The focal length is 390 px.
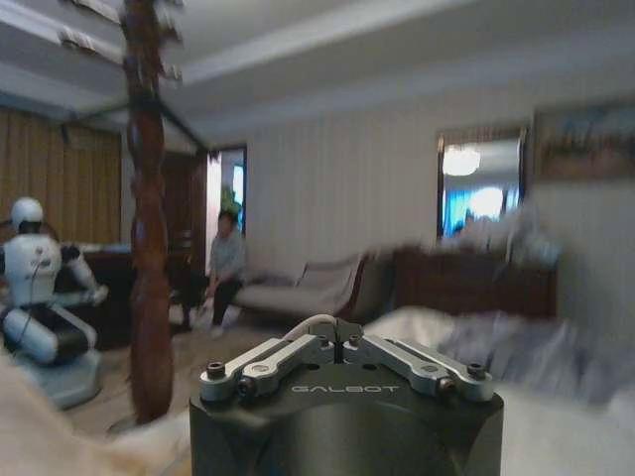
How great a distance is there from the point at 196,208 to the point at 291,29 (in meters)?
2.845

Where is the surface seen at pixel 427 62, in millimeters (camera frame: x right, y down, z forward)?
(1010, -1565, 3385)

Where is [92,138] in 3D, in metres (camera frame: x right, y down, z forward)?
(-2.656, -1.246, 4.670)

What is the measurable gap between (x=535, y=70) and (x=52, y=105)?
4.471m

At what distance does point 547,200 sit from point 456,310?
1.149 meters

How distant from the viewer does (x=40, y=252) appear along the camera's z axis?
216.9 cm

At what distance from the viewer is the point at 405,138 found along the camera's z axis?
3700mm

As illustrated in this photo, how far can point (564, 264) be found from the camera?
299.1 centimetres

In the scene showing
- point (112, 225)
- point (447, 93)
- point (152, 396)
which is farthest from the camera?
point (112, 225)

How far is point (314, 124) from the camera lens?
4283 millimetres

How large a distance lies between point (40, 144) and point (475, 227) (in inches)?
179.15

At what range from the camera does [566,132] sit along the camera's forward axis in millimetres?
2979

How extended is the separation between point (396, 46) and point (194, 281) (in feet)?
9.257

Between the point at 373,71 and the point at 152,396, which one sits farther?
the point at 373,71

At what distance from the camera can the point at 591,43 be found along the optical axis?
9.482 feet

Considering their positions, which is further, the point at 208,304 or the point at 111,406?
the point at 208,304

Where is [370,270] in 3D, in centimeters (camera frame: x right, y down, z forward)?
(48.4, 24.3, 321.9)

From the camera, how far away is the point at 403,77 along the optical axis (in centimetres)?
366.3

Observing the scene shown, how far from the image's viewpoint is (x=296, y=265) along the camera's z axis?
173.96 inches

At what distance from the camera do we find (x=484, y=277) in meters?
2.846

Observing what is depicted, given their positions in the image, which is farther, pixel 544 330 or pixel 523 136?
pixel 523 136

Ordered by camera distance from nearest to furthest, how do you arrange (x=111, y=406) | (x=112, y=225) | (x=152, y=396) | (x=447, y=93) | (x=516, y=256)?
(x=152, y=396) < (x=111, y=406) < (x=516, y=256) < (x=447, y=93) < (x=112, y=225)

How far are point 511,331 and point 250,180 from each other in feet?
13.428
